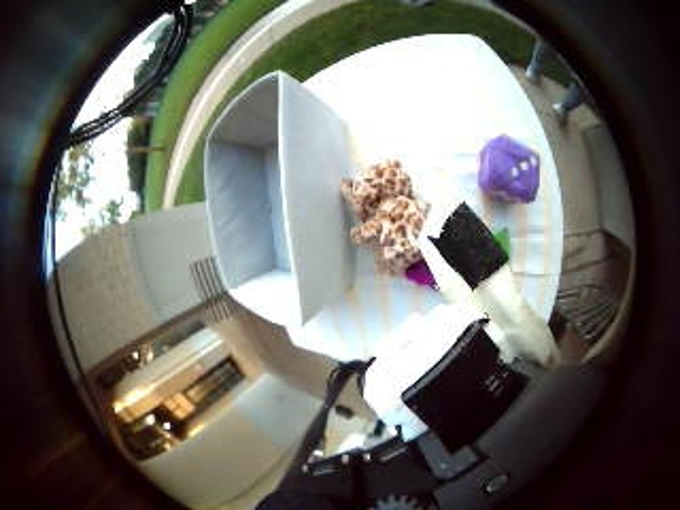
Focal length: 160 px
**Question:** So which is further, the surface at (298, 268) or the surface at (256, 364)? Reply in plain English.
**Answer:** The surface at (256, 364) is more distant.

**Question:** depth from camera for the surface at (264, 324)
I need it in cm. Reply in plain English.
**Answer:** The depth is 228.8 centimeters.

**Question:** How far is the surface at (298, 268) to the surface at (466, 162), in cm? Reply in plain English.
**Answer:** That's roughly 28.2 centimeters.

**Question:** How far away from the viewer does the surface at (309, 181) sit, in cm? Reply in plain English.
**Answer:** About 17.4 centimeters.

**Question:** Using depth, how far is the surface at (309, 181) from the surface at (264, 324), in cm? Reply in plain English.
**Answer:** Roughly 269.4 centimeters.

**Question:** Tell me: the surface at (466, 162) or the surface at (266, 389), which is nearer the camera? Reply in plain English.
**Answer:** The surface at (466, 162) is closer to the camera.

**Question:** How far from the surface at (266, 389) is the surface at (273, 277), in cm? Reply in plain English.
**Answer:** My estimate is 444.2 centimeters.

